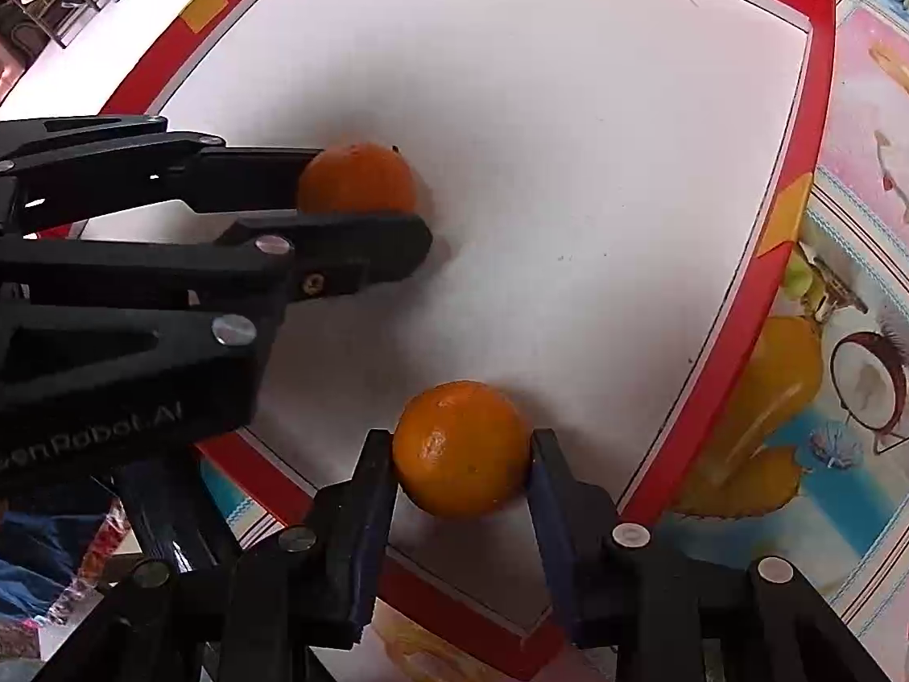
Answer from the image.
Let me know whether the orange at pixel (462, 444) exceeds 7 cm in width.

nope

